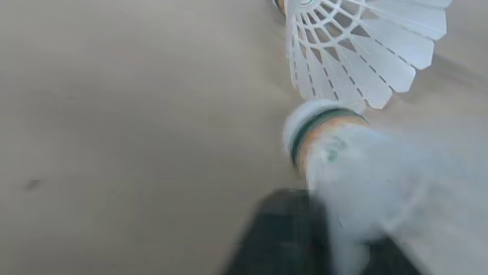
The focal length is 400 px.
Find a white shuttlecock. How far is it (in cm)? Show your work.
Pixel: (364, 7)
Edge pixels: (286, 43), (451, 2)
Size in pixels = √((451 − 286)² + (43 − 2)²) = 170 px
True size ≈ 6.9 cm
Depth = focal length × true size ÷ size in pixels = 400 × 6.9 ÷ 170 = 16.2 cm
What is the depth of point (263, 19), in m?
0.19
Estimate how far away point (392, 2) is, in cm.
16.7
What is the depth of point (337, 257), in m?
0.07
